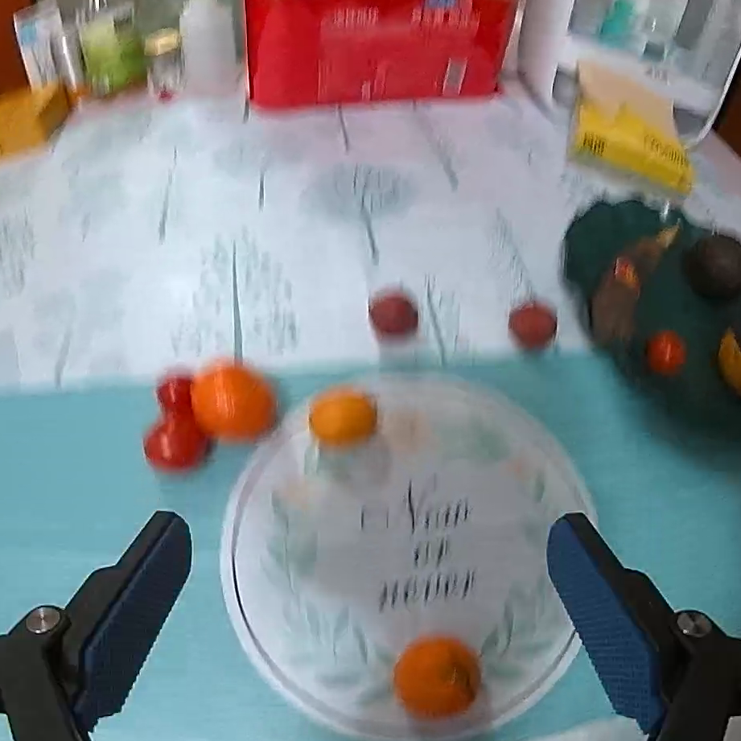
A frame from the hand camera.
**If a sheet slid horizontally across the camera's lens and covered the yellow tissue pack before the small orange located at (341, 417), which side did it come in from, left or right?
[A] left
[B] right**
[B] right

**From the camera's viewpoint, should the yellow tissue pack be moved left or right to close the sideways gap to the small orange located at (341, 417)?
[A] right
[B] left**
[B] left

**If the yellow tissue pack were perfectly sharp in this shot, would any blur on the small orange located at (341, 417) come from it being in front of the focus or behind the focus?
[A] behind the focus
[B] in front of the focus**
[B] in front of the focus

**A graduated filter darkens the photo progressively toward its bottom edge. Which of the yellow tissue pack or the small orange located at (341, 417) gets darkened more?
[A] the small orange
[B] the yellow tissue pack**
[A] the small orange

